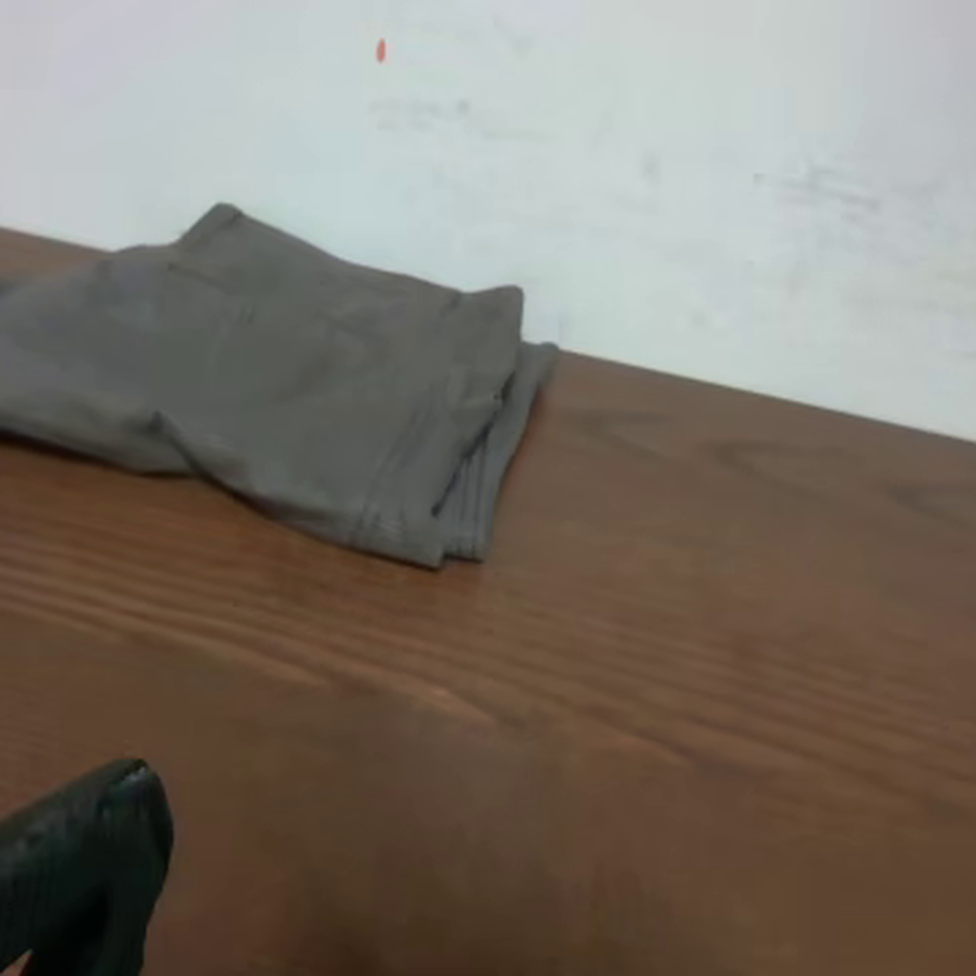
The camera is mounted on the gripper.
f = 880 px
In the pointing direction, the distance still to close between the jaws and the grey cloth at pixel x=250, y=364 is 34.1 cm.
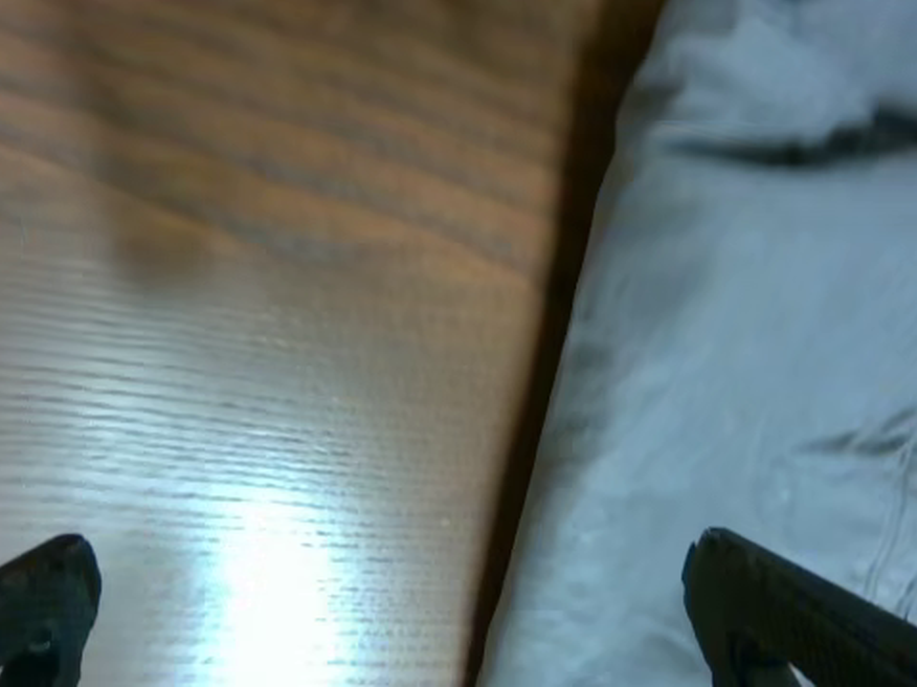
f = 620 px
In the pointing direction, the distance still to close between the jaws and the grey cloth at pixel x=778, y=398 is 11.7 cm.
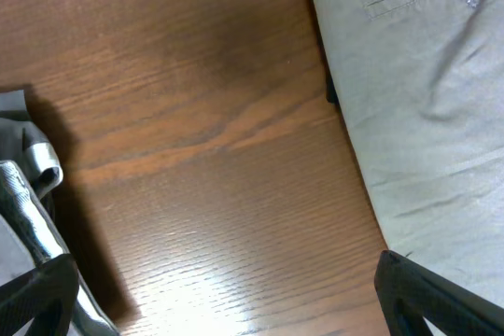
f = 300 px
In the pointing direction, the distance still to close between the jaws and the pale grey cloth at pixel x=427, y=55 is 17.1 cm.
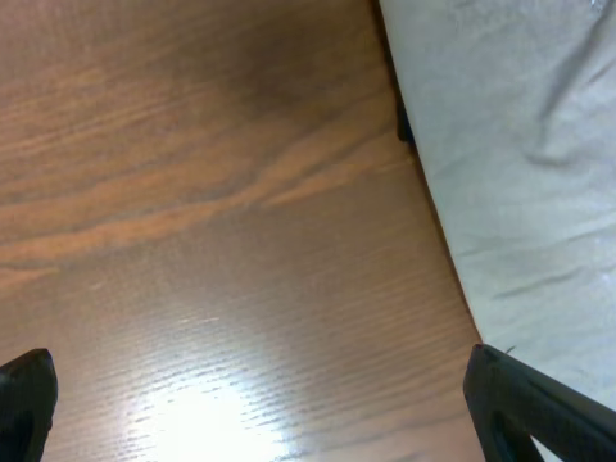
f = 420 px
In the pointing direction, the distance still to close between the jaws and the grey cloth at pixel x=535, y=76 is 17.1 cm.
